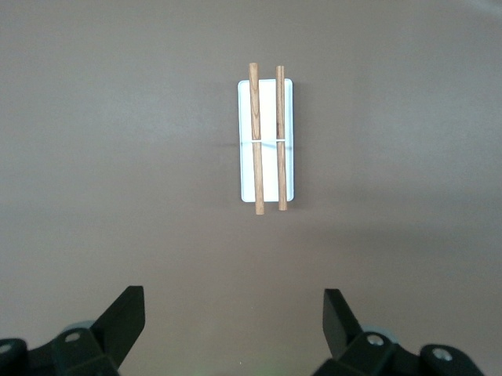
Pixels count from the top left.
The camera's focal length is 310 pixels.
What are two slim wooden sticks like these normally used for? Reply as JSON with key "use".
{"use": "picking up food"}
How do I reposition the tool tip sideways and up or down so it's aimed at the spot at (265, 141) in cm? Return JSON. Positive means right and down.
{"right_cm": 3.1, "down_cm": -11.8}
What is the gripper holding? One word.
Nothing
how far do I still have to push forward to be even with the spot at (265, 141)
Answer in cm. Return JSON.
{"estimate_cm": 39.1}
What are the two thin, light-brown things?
wooden sticks, like chopsticks
